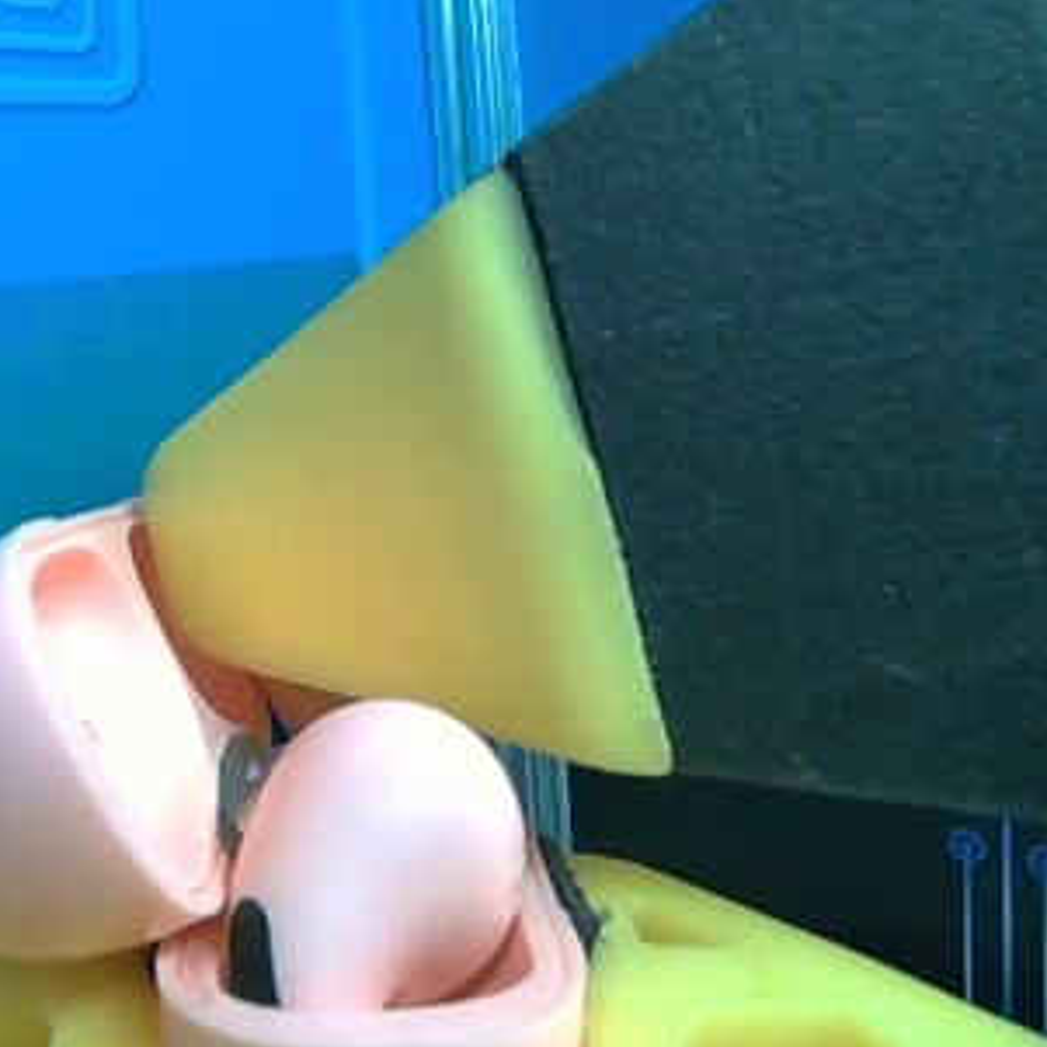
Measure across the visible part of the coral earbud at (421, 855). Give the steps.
True span ≈ 1.6 cm
Opposite edges: (238, 855), (526, 855)
Span in pixels = 526 - 238 = 288 px
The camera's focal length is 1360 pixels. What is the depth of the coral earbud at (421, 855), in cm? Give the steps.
Distance = focal length · true span / span in pixels = 1360 · 1.6 / 288 = 7.6 cm
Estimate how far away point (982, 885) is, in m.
0.657
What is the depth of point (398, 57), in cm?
73.9
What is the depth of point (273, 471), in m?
0.088
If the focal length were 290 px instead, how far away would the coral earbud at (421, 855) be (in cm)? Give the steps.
Distance = focal length · true span / span in pixels = 290 · 1.6 / 288 = 1.6 cm
